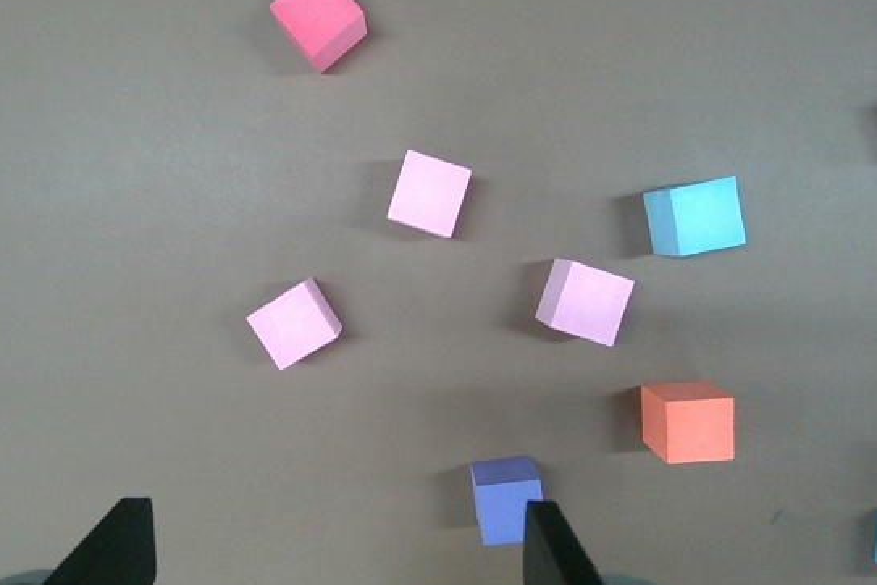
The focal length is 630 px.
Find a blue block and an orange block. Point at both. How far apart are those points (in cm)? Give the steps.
Blue block: at (693, 218), depth ≈ 55.4 cm
Orange block: at (690, 414), depth ≈ 57.3 cm
Gap across the image ≈ 17.8 cm
Depth gap = 57.3 - 55.4 = 1.9 cm
Distance = √(gap across the image² + depth gap²) = √(17.8² + 1.9²) = 17.9 cm
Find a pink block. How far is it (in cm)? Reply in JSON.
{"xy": [317, 13], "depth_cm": 54.2}
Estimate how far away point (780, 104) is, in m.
0.600
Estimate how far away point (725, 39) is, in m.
0.595
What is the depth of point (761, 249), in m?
0.615
